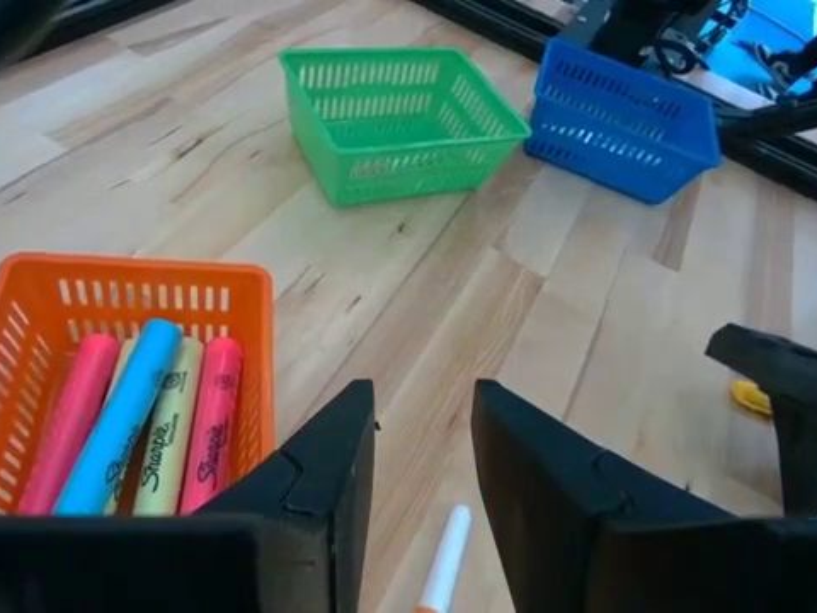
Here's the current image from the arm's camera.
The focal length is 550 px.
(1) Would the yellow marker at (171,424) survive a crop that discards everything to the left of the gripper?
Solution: no
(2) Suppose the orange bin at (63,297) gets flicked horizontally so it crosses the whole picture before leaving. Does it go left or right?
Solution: right
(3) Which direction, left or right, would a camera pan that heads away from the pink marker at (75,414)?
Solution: right
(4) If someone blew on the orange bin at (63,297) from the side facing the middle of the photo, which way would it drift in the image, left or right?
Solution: left
